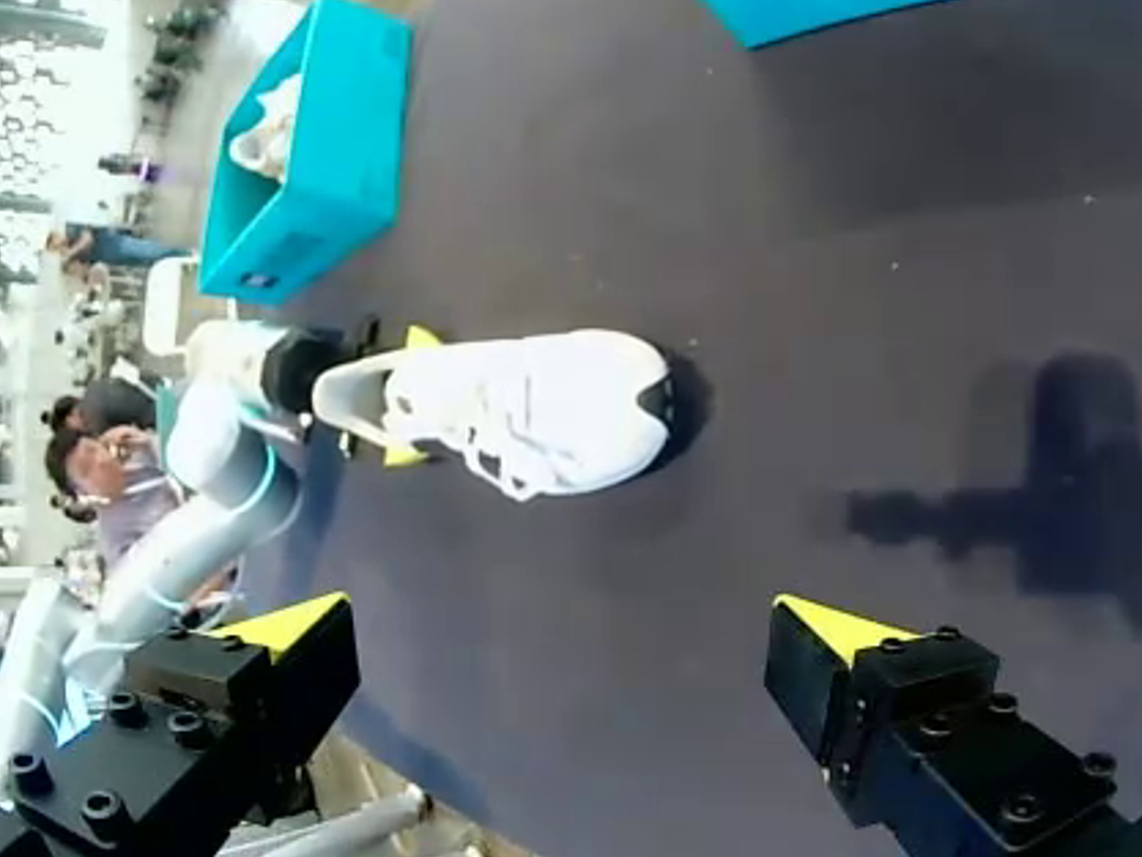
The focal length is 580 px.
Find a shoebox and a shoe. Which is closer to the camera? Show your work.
Shoebox: pixel (272, 236), depth ≈ 58.7 cm
Shoe: pixel (546, 414), depth ≈ 34.3 cm
Depths: 34.3 < 58.7
Closer: shoe
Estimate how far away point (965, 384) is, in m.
0.245
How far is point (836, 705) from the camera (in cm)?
8.2
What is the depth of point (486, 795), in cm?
46.9
